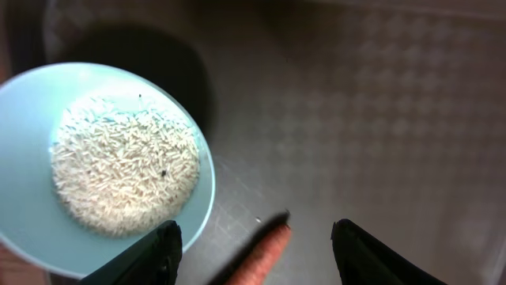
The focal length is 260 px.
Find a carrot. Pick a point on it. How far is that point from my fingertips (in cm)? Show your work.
Where the fingertips would meet: pixel (252, 234), depth ≈ 9.5 cm
Carrot: pixel (266, 248), depth ≈ 19.4 cm
Ahead = object depth − fingertip depth = 19.4 − 9.5 = 9.9 cm
Right of the fingertips ≈ 0.9 cm
Down from the fingertips ≈ 4.6 cm
Distance = √(ahead² + right² + down²) = √(9.9² + 0.9² + 4.6²) = 11.0 cm
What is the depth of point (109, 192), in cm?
16.1
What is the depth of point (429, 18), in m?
0.179
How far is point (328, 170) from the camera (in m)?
0.199
